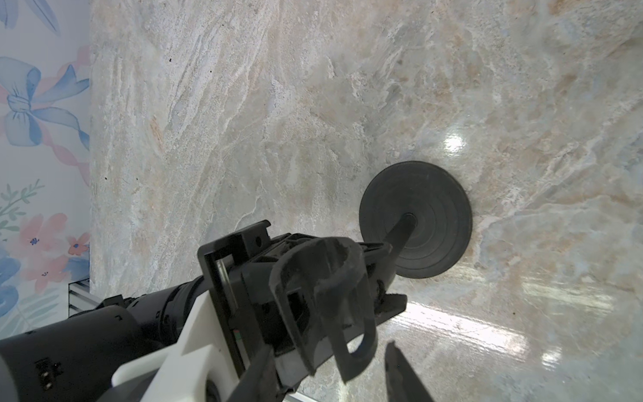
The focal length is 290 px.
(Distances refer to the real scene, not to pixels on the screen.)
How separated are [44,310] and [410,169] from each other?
0.764 metres

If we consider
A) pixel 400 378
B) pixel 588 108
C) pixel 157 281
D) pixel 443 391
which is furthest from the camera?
pixel 157 281

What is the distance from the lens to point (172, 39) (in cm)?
46.3

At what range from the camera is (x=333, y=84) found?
13.48 inches

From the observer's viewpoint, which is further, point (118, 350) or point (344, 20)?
point (344, 20)

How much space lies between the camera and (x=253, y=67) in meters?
0.394

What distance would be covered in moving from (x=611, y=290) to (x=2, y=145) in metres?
0.874

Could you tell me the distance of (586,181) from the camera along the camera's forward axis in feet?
0.786

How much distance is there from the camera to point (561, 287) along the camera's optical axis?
25.2cm

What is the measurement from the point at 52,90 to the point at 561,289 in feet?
2.790

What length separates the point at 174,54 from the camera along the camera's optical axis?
1.517 ft

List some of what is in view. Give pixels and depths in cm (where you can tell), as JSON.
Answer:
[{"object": "counter", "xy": [566, 115], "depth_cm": 24.3}, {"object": "clip", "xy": [323, 290]}]

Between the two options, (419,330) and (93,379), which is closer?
(93,379)

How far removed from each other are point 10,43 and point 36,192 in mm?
248

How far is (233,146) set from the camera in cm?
41.8

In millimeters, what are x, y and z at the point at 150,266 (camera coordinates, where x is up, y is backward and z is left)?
(-104, -516, 292)

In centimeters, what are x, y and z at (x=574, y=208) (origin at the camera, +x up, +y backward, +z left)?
(-0.6, -24.4, -22.2)

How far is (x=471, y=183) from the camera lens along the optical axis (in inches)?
11.06
